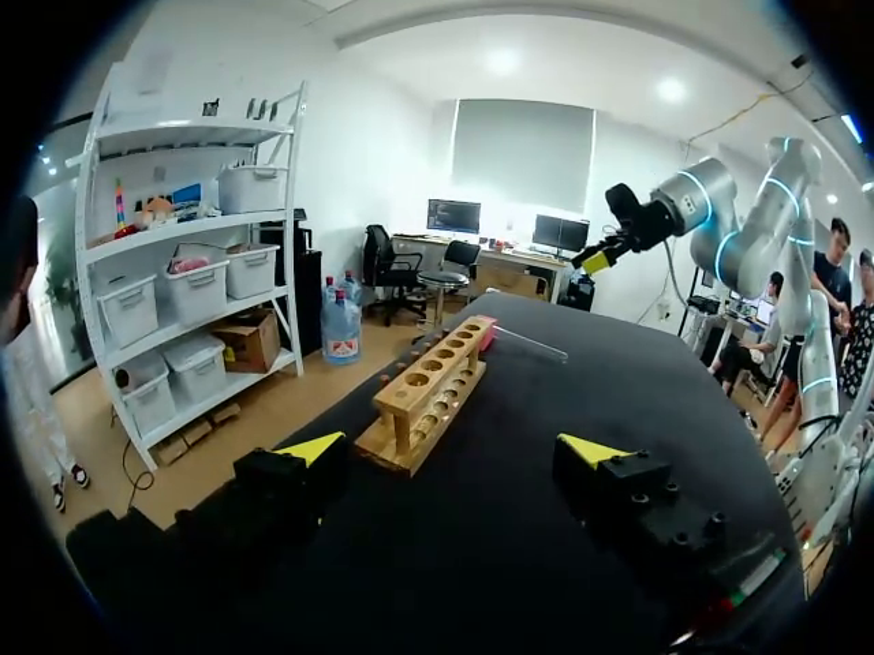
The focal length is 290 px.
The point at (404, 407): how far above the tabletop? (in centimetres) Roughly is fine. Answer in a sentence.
Its height is 8 centimeters.
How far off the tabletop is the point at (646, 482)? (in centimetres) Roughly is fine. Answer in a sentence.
Its height is 17 centimeters.
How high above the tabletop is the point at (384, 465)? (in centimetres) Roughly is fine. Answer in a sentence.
It's 0 centimeters up.
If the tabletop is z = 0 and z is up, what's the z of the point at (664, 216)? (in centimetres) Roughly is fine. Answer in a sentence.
Its height is 30 centimeters.
